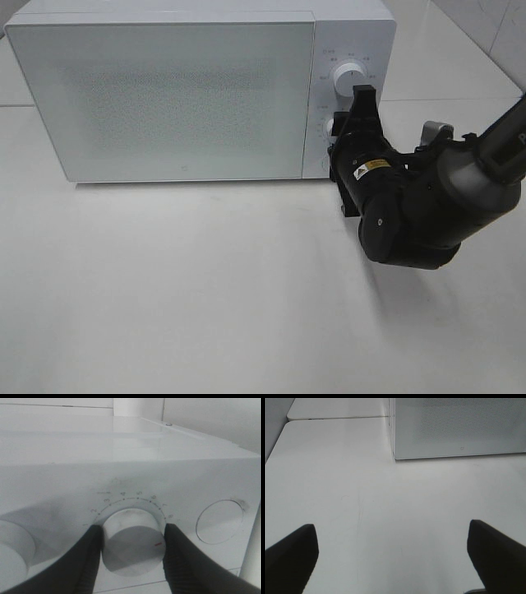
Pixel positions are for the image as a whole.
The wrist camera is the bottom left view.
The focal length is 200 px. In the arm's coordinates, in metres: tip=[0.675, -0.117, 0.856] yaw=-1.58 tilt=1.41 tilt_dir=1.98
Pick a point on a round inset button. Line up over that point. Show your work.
Round inset button: pixel (220, 522)
Spot straight below the gripper: (131, 540)
Gap right in the image: about -0.010 m, after correcting for the viewing angle (in raw pixels, the point is right of the landing spot)
Gap up in the image: about -0.010 m, after correcting for the viewing angle (in raw pixels, the point is above the landing spot)
Image right, in the arm's axes = (cos(yaw), sin(yaw)) = (cos(-1.58), sin(-1.58)) = (-0.009, -1.000)
Image up, in the arm's axes = (-sin(yaw), cos(yaw)) = (1.000, -0.009)
Move = gap right * image right + gap up * image up = -0.010 * (-0.009, -1.000) + (-0.010) * (1.000, -0.009) = (-0.010, 0.010) m
New position = tip + move = (0.675, -0.117) + (-0.010, 0.010) = (0.665, -0.107) m
Length of the move = sqrt((-0.010)^2 + 0.010^2) = 0.014 m
Lined up to begin with (within 0.02 m)? 0.014 < 0.02, so yes
